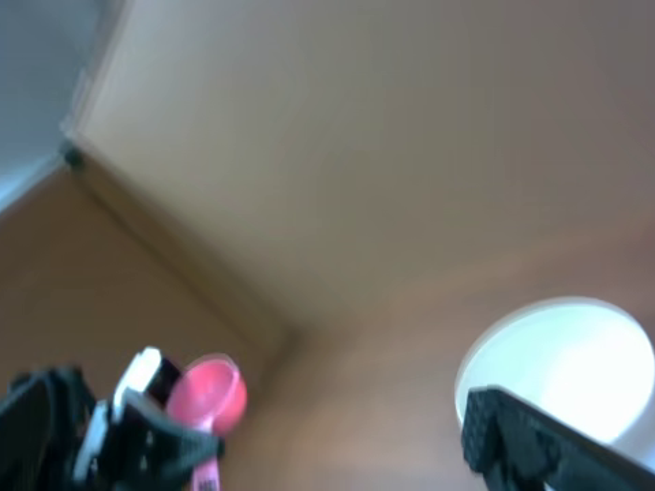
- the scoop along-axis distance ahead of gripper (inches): 10
